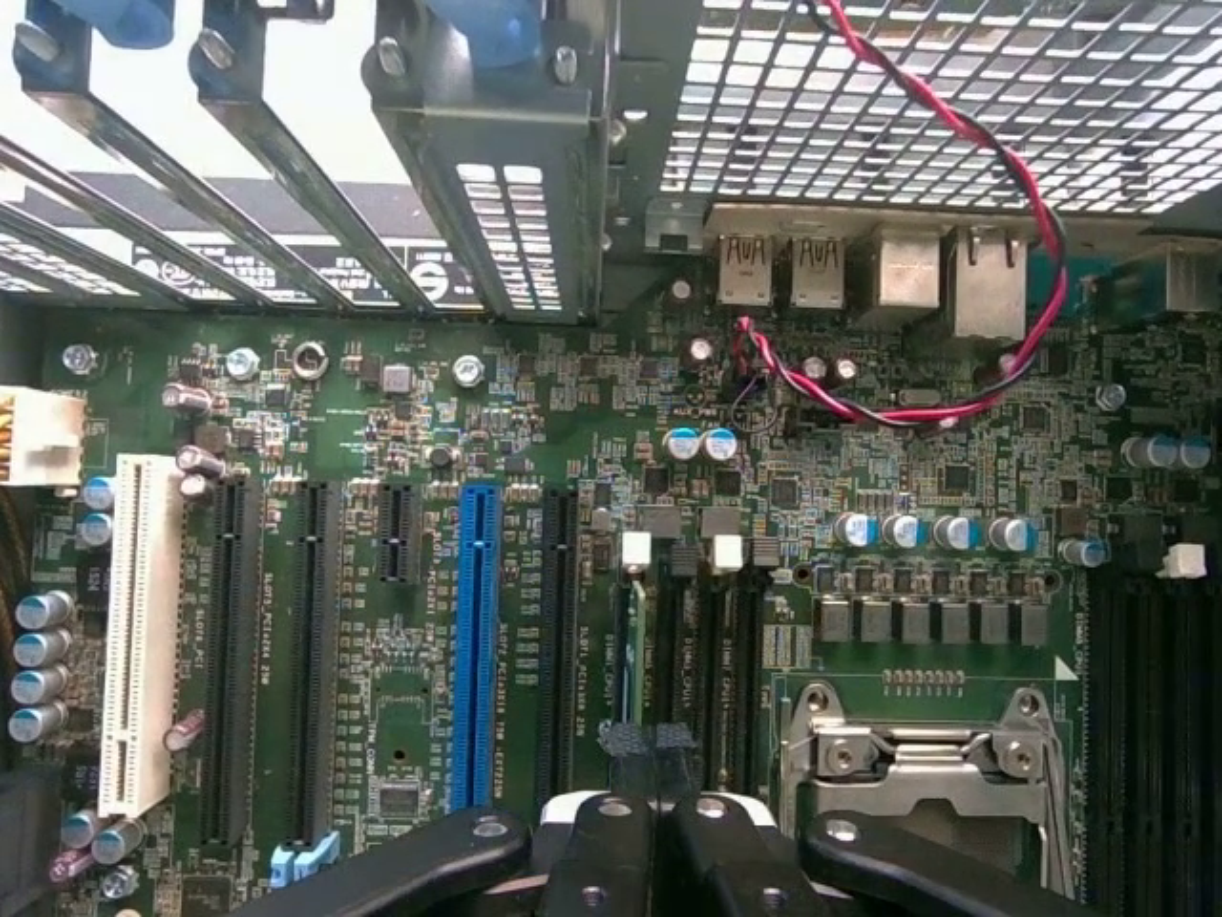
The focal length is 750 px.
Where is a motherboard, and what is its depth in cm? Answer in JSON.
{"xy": [455, 564], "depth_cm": 19.6}
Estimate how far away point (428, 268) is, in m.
0.18
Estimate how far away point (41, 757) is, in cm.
19.0
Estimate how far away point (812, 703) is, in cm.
19.8
